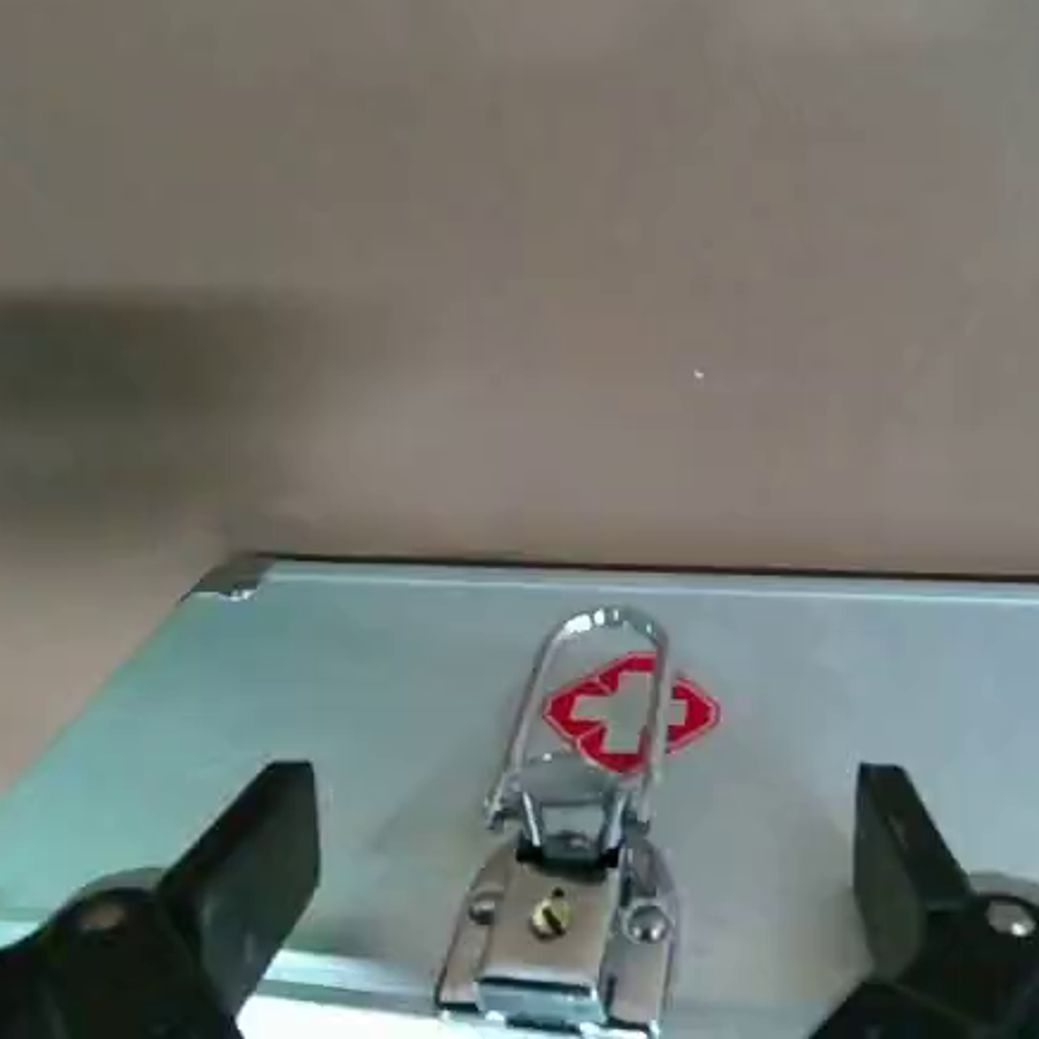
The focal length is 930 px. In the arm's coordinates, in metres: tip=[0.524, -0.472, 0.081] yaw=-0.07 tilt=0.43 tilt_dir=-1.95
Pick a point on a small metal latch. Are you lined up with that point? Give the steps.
Small metal latch: at (571, 909)
Spot straight below the gripper: (592, 780)
Gap right in the image ≈ 0.003 m
Gap up in the image ≈ 0.004 m
Image right, in the arm's axes = (cos(yaw), sin(yaw)) = (cos(-0.07), sin(-0.07)) = (0.998, -0.070)
Image up, in the arm's axes = (-sin(yaw), cos(yaw)) = (0.070, 0.998)
Move = gap right · image right + gap up · image up = 0.003 · (0.998, -0.070) + 0.004 · (0.070, 0.998) = (0.003, 0.004) m
Goal = tip + move = (0.524, -0.472) + (0.003, 0.004) = (0.527, -0.468) m
Distance to move = √(0.003² + 0.004²) = 0.005 m
Lined up (within 0.02 m)? 0.005 < 0.02, so yes
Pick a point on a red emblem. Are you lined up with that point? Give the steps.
Red emblem: at (581, 712)
Spot straight below the gripper: (592, 780)
Gap right in the image ≈ -0.007 m
Gap up in the image ≈ -0.006 m (measured parallel to the ground, though from here the point appears above the landing spot)
Image right, in the arm's axes = (cos(yaw), sin(yaw)) = (cos(-0.07), sin(-0.07)) = (0.998, -0.070)
Image up, in the arm's axes = (-sin(yaw), cos(yaw)) = (0.070, 0.998)
Move = gap right · image right + gap up · image up = -0.007 · (0.998, -0.070) + (-0.006) · (0.070, 0.998) = (-0.007, -0.005) m
Goal = tip + move = (0.524, -0.472) + (-0.007, -0.005) = (0.517, -0.477) m
Distance to move = √((-0.007)² + (-0.005)²) = 0.009 m
Lined up (within 0.02 m)? 0.009 < 0.02, so yes
